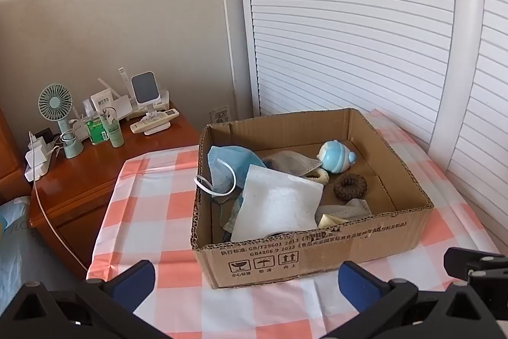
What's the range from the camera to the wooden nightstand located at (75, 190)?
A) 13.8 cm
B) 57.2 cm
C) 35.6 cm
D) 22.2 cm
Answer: B
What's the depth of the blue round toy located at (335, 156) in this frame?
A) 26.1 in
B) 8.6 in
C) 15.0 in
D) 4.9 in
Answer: C
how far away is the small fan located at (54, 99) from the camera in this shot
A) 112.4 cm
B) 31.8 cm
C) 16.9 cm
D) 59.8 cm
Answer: D
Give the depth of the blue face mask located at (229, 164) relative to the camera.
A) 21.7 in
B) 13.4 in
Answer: B
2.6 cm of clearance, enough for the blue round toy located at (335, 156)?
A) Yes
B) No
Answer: B
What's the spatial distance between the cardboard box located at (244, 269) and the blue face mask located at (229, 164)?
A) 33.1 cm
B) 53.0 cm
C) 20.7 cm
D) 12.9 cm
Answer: D
